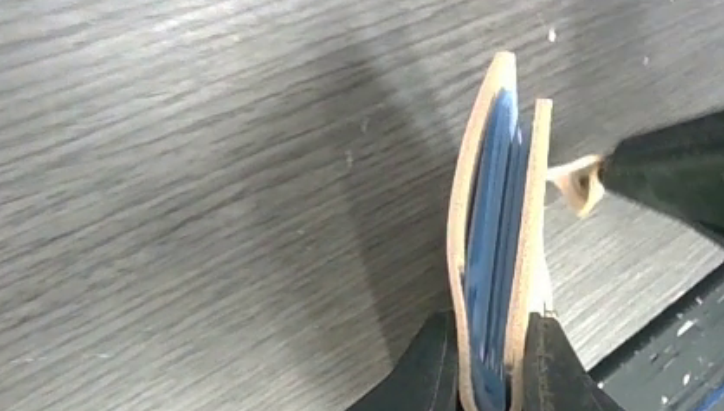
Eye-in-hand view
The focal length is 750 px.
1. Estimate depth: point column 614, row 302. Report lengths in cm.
About 27.1 cm.
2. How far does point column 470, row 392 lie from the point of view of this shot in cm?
About 11.2 cm.
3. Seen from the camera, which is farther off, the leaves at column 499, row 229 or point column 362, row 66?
Point column 362, row 66.
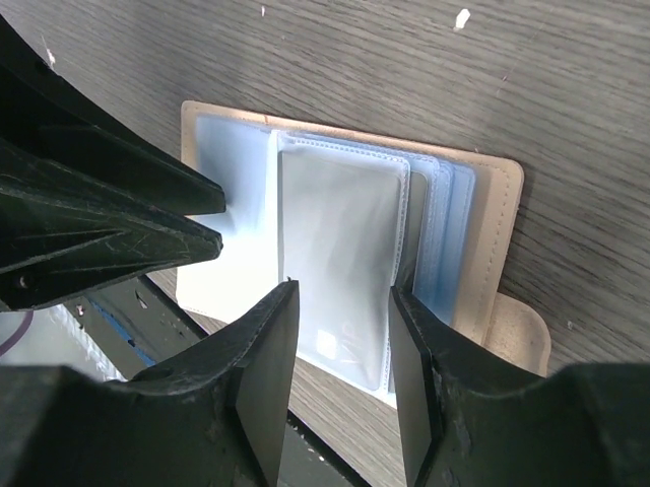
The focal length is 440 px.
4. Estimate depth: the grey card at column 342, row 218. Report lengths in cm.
About 16.0 cm.
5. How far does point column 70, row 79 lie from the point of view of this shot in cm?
About 27.9 cm.
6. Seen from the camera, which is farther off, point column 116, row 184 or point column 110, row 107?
Point column 110, row 107.
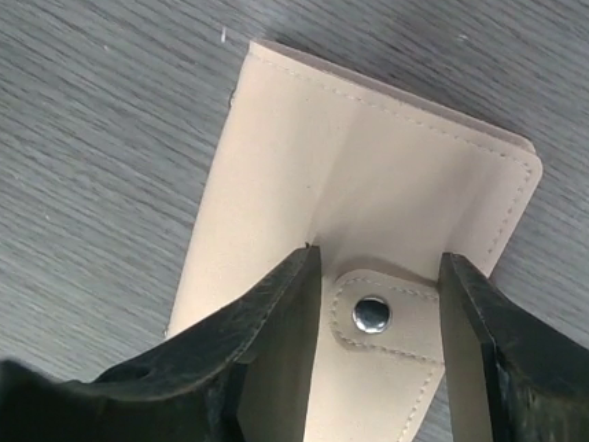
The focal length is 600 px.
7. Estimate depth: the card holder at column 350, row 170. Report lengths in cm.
About 14.5 cm.
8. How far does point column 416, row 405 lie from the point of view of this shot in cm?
About 16.2 cm.
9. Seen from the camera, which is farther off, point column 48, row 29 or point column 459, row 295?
Point column 48, row 29.
